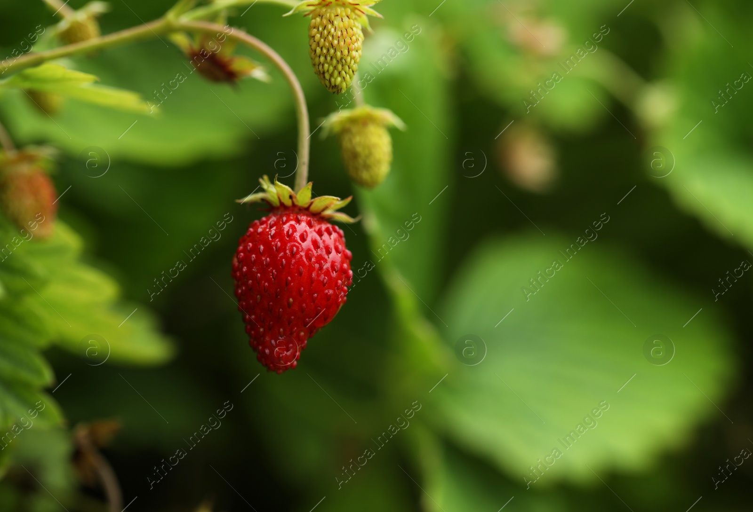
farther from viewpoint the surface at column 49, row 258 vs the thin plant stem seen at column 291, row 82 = surface at column 49, row 258
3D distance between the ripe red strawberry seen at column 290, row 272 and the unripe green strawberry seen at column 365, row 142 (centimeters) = 1.8
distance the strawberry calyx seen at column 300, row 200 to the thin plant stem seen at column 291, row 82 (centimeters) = 1.3
